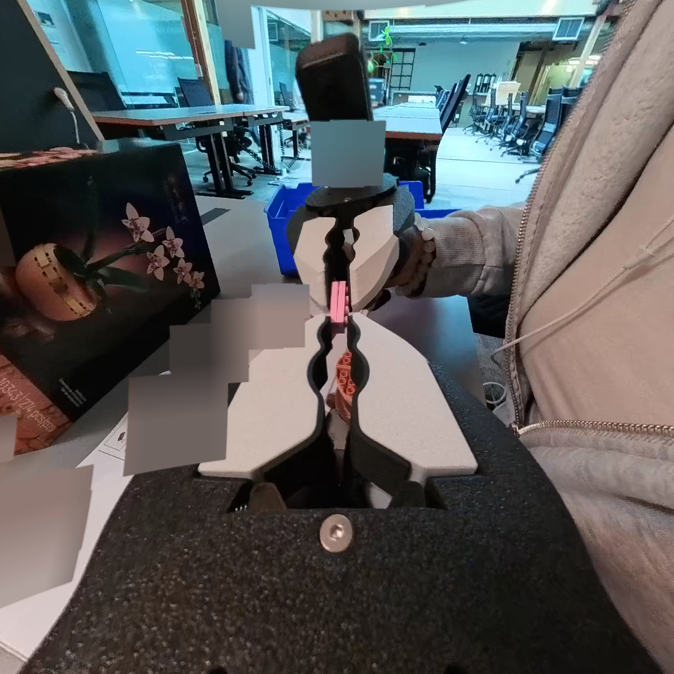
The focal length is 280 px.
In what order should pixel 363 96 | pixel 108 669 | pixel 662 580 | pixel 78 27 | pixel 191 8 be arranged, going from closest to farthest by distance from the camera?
pixel 108 669
pixel 662 580
pixel 363 96
pixel 191 8
pixel 78 27

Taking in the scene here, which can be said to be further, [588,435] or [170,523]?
[588,435]

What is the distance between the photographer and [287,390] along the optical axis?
85mm

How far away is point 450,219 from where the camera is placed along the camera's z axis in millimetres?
307

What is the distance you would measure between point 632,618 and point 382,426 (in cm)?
16.7

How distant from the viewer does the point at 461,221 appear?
30.8 cm

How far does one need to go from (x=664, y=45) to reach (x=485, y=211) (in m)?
0.167

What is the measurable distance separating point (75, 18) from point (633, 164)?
5964mm

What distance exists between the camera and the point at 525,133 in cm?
454.2

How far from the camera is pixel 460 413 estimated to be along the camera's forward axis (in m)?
0.077

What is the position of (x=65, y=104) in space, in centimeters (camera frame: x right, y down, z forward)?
(-29.8, -25.4, 31.0)

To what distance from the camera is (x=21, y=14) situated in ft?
0.934

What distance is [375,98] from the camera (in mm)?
4729

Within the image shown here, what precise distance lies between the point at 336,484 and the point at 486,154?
235.43 inches

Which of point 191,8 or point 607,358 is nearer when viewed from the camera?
point 607,358

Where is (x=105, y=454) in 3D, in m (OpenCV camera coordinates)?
(-0.192, 0.097, 0.235)

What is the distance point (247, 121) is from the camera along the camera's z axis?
289.1 cm
